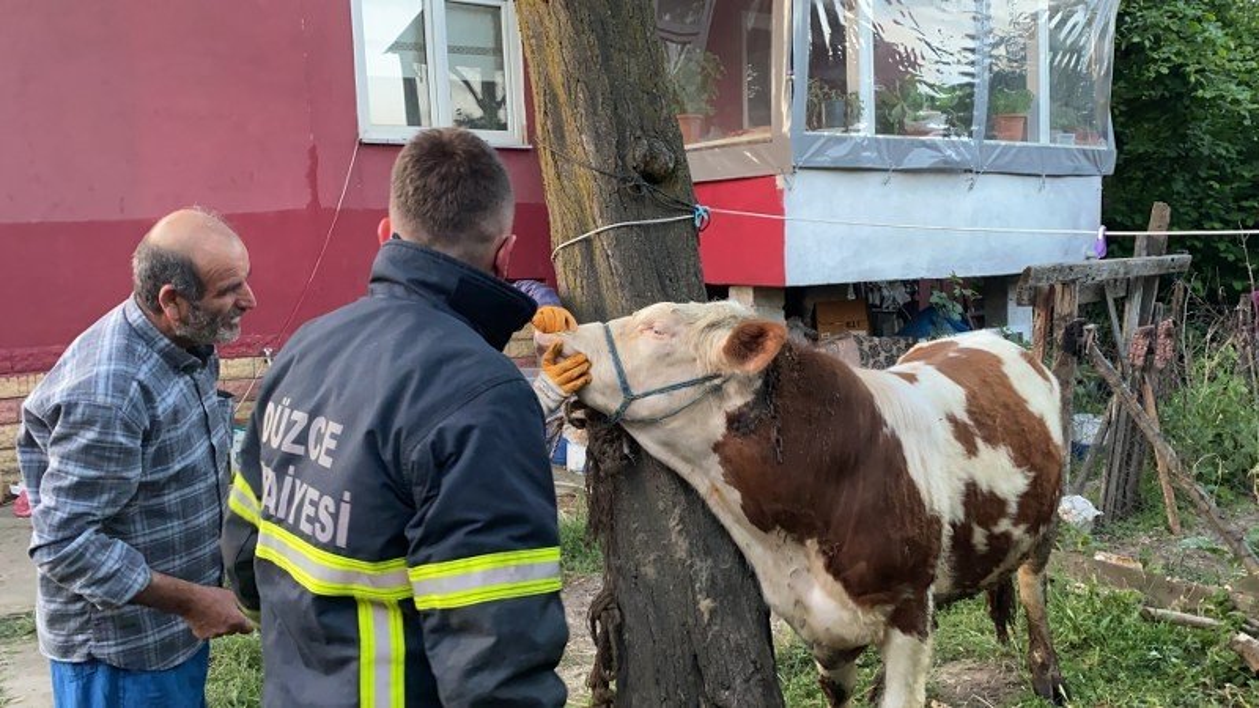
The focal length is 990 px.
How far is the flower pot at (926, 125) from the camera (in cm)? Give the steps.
Endpoints: (904, 124), (949, 125)
Real size ~ 37.5 cm
Size in the image = sqrt((949 - 904)**2 + (125 - 124)**2) = 45 px
Distance = focal length * real size / size in the image = 990 * 37.5 / 45 = 825.0 cm
